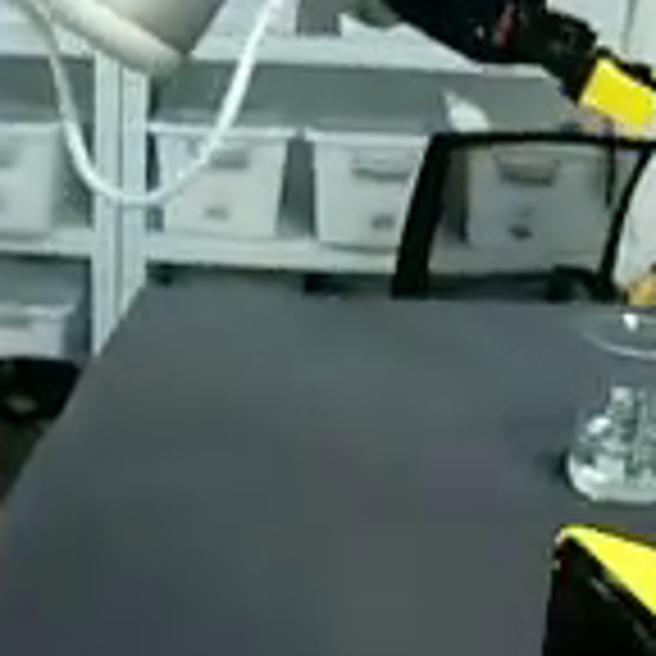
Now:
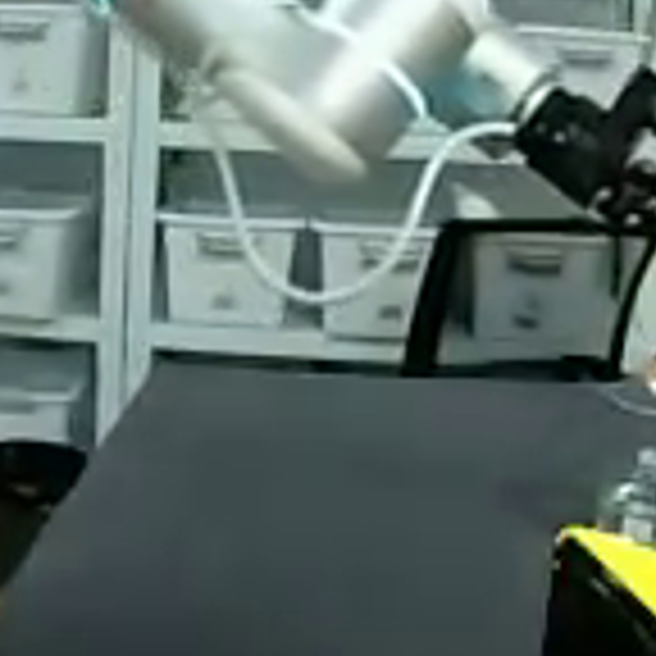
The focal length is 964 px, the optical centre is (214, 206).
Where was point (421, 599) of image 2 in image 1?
[397, 541]
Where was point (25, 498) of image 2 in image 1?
[20, 414]
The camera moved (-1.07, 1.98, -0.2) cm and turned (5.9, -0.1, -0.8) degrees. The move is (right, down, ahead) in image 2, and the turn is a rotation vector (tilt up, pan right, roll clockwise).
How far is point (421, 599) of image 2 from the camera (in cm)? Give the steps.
Same point in image 1: (397, 541)
Lens distortion: too large to triangulate
Estimated depth ≈ 39.6 cm
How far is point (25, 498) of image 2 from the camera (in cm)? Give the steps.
Same point in image 1: (20, 414)
Lens distortion: too large to triangulate
Estimated depth ≈ 178.3 cm
